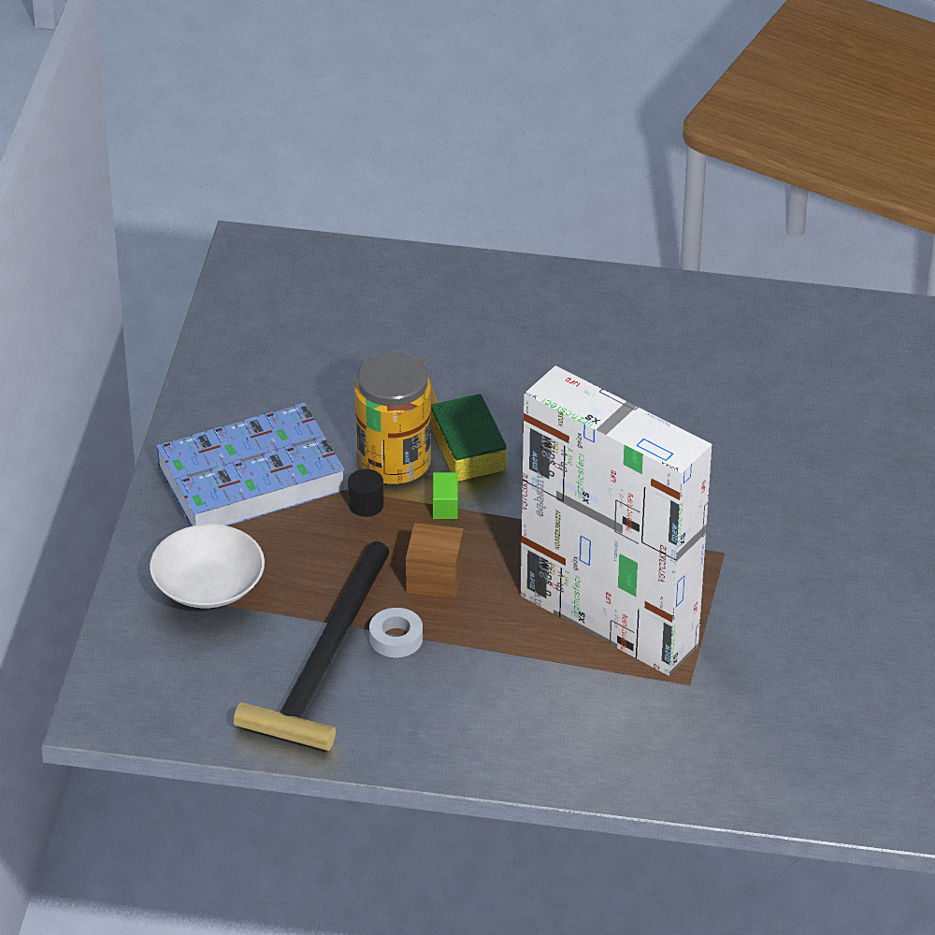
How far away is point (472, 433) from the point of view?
4206mm

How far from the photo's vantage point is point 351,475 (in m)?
4.16

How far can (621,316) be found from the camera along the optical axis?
14.507 feet

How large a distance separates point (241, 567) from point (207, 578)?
0.04m

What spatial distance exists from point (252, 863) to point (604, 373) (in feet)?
2.67

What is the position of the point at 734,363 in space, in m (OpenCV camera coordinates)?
(0.328, -0.128, 4.359)

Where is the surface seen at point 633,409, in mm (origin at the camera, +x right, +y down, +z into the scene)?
(179, -62, 3829)

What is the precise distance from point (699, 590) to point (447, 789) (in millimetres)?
362

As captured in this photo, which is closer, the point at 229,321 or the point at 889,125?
the point at 229,321

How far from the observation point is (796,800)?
3.84 meters

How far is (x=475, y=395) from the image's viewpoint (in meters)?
4.25

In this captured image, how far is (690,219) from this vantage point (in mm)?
5084

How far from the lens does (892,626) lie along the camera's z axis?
403.2cm

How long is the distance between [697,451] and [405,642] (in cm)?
43.2

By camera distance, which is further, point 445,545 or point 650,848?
point 650,848

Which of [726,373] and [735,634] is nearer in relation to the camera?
[735,634]

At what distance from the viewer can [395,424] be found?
4.13 metres
